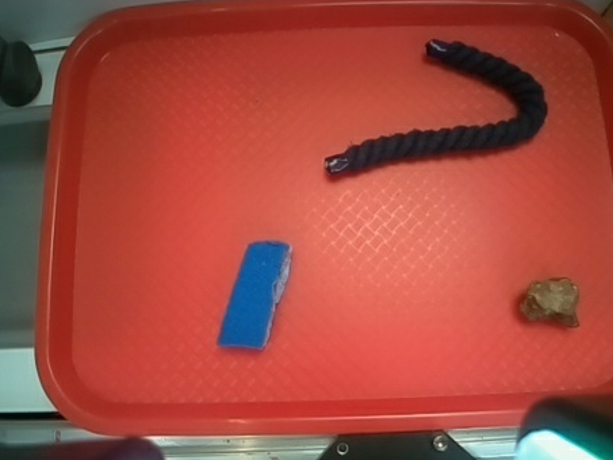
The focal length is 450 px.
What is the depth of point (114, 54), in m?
0.31
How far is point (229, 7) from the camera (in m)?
0.30
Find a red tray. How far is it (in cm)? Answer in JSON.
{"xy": [146, 157], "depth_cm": 29.9}
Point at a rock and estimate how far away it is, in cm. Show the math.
Location: (551, 301)
Endpoints: (520, 302), (578, 302)
Span in the image = 578 - 520 = 58 px
Real span ≈ 3.4 cm
Depth = focal length · real span / span in the image = 450 · 3.4 / 58 = 26.4 cm
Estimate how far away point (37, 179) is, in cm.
29.9
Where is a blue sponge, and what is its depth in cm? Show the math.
Location: (257, 294)
Endpoints: (239, 348), (274, 241)
Span in the image = √((274 - 239)² + (348 - 241)²) = 113 px
Real span ≈ 6.9 cm
Depth = focal length · real span / span in the image = 450 · 6.9 / 113 = 27.5 cm
